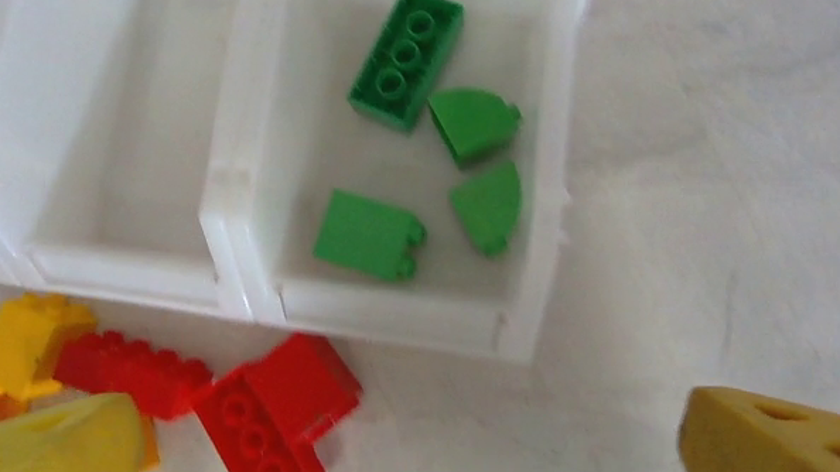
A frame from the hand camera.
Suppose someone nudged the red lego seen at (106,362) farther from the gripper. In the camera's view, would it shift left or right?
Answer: left
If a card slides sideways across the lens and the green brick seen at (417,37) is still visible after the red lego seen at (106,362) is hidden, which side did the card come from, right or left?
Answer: left
